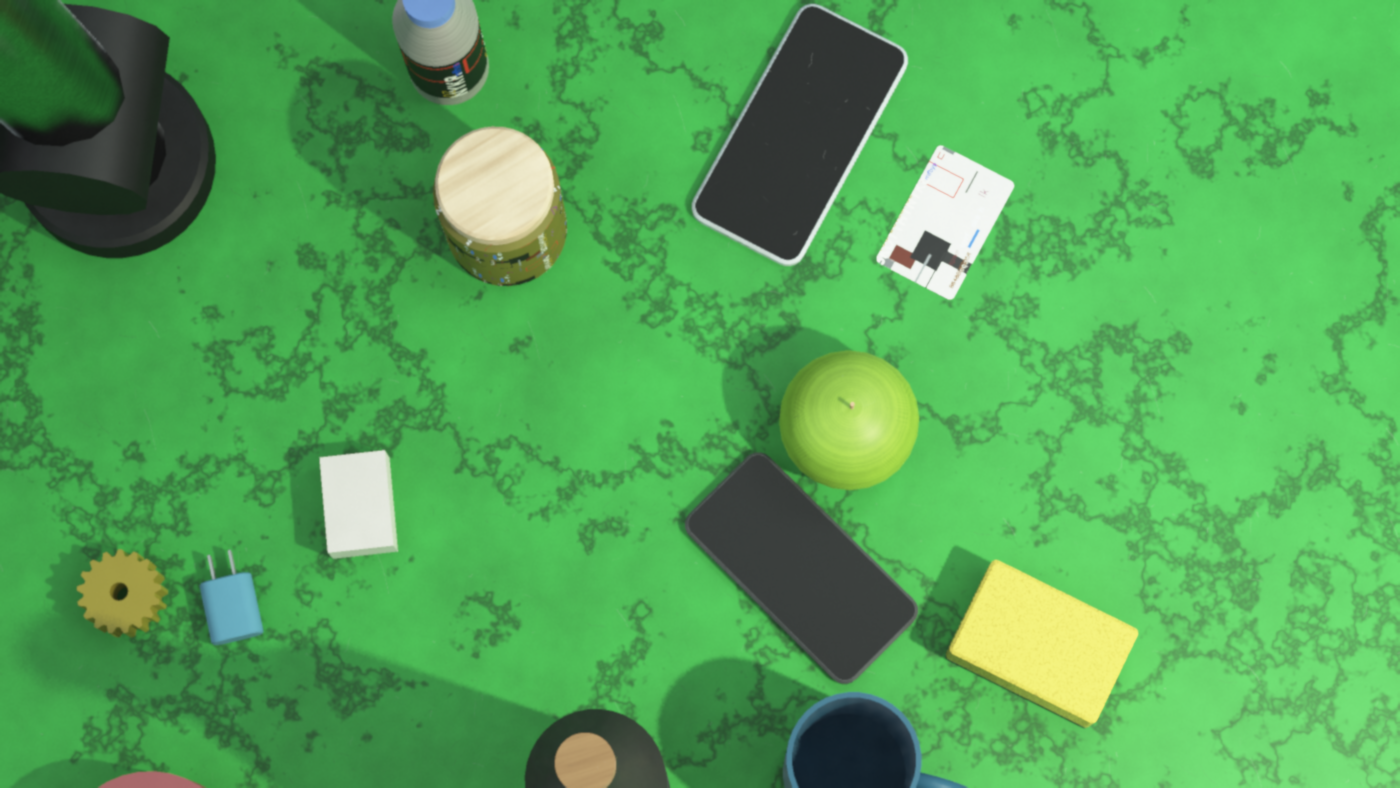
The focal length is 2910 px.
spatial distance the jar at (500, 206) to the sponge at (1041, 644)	0.41 metres
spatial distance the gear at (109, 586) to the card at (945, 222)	0.56 metres
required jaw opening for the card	0.05 metres
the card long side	0.08 metres
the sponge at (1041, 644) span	0.10 metres
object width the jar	0.07 metres
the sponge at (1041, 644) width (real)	0.07 metres
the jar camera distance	1.71 metres
